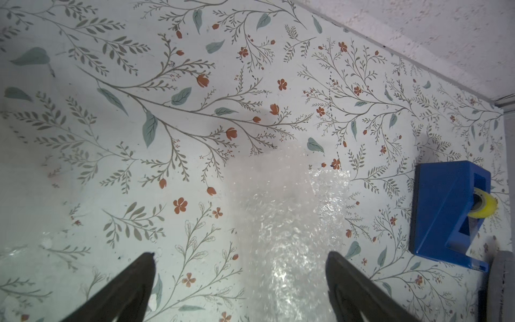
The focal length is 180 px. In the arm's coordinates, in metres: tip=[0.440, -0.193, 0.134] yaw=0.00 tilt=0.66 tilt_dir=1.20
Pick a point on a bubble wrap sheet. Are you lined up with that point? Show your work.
Bubble wrap sheet: pixel (288, 200)
Where the gripper would land if it went straight down: (218, 219)
Error right in the image ~ 0.093 m
Error up in the image ~ 0.019 m
Image right, in the arm's axes = (cos(yaw), sin(yaw)) = (cos(0.00), sin(0.00)) = (1.000, 0.000)
Image up, in the arm's axes = (-sin(yaw), cos(yaw)) = (0.000, 1.000)
Move = error right * image right + error up * image up = 0.093 * (1.000, 0.000) + 0.019 * (0.000, 1.000) = (0.093, 0.019) m
New position = tip + move = (0.440, -0.193) + (0.093, 0.019) = (0.533, -0.174) m
Length of the move = sqrt(0.093**2 + 0.019**2) = 0.095 m
Lined up (within 0.02 m)? 0.095 >= 0.02, so no
